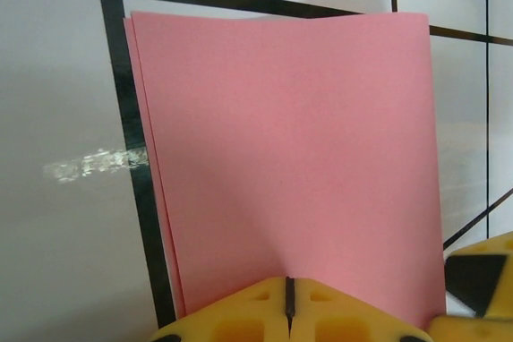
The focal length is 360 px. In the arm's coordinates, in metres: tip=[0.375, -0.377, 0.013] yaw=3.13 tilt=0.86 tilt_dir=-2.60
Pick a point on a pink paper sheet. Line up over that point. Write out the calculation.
Pink paper sheet: at (289, 128)
Going straight down, the gripper lands at: (278, 290)
Gap right in the image ≈ 0.002 m
Gap up in the image ≈ 0.045 m
Image right, in the arm's axes = (cos(yaw), sin(yaw)) = (cos(3.13), sin(3.13)) = (-1.000, 0.012)
Image up, in the arm's axes = (-sin(yaw), cos(yaw)) = (-0.012, -1.000)
Move = gap right × image right + gap up × image up = 0.002 × (-1.000, 0.012) + 0.045 × (-0.012, -1.000) = (-0.003, -0.045) m
Target = tip + move = (0.375, -0.377) + (-0.003, -0.045) = (0.372, -0.422) m
Distance to move = √((-0.003)² + (-0.045)²) = 0.045 m
Lined up before moving (within 0.02 m)? 0.045 ≥ 0.02, so no
